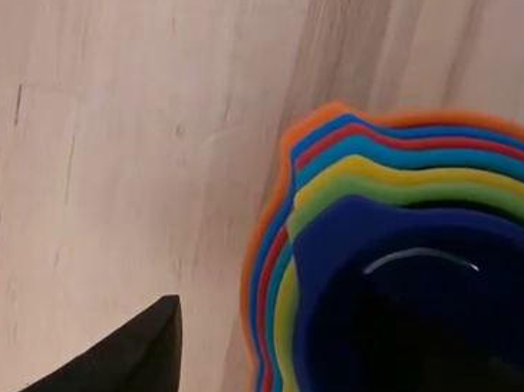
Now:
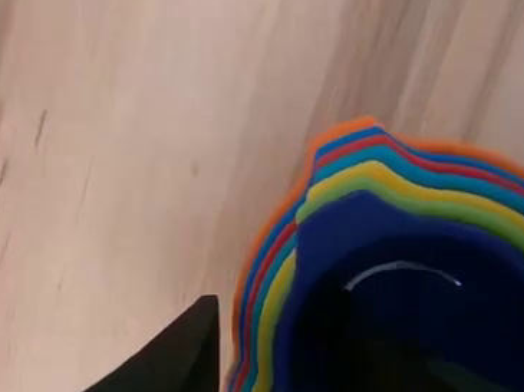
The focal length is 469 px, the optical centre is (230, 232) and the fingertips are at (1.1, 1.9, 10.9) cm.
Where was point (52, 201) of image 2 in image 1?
[38, 178]
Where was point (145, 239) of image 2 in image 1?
[137, 209]
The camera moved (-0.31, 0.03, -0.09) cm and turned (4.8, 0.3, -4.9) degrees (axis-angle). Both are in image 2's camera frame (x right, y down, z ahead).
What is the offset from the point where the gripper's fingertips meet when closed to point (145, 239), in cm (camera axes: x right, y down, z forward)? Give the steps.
In image 1: (137, 209)
Lens distortion: small
Corrected for the turn = (137, 209) rotated by (-4.8, -0.3, 4.9) degrees = (135, 240)
Parallax in x = 135 - 145 = -10 px
Pixels from centre = 135 - 230 = -95 px
Depth = (focal length · move right - pixels from centre · move ahead) / parallax = (469 · (-0.31) - (-95) · (-0.09)) / (-10) = (-145.39 - 8.55) / (-10) = -153.94 / (-10) = 15.4 cm
Right of the camera = (x - centre x) · depth / focal length = (145 - 230) · 15.4 / 469 = -2.8 cm
Down from the camera = (y - centre y) · depth / focal length = (239 - 232) · 15.4 / 469 = 0.2 cm
Offset = (right, down, depth) - fingertips = (-2.8, 0.2, 15.4) - (1.1, 1.9, 10.9) = (-3.9, -1.7, 4.5) cm
Would the fingertips close on that exact spot? no
